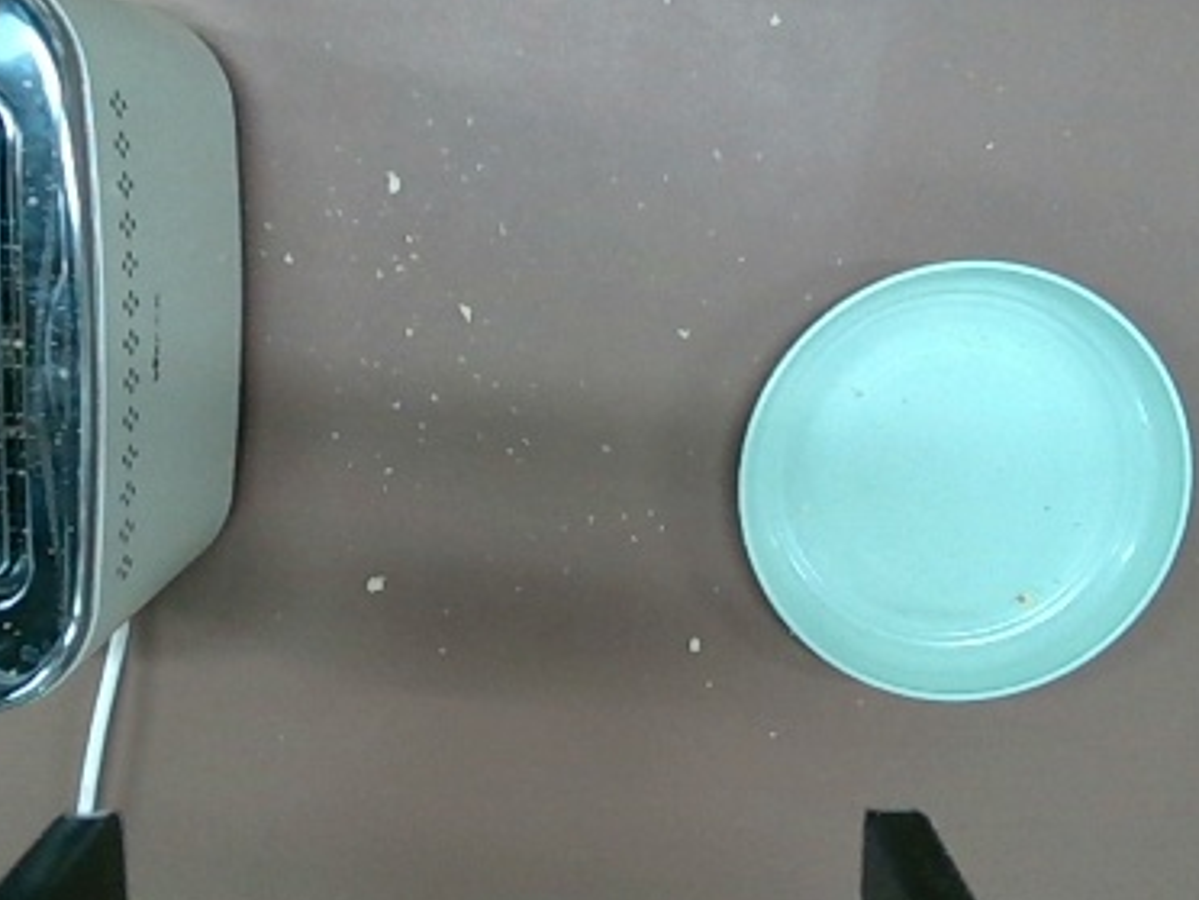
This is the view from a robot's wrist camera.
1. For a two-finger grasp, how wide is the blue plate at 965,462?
Around 20.0 cm across.
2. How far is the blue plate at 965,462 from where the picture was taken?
About 56.7 cm.
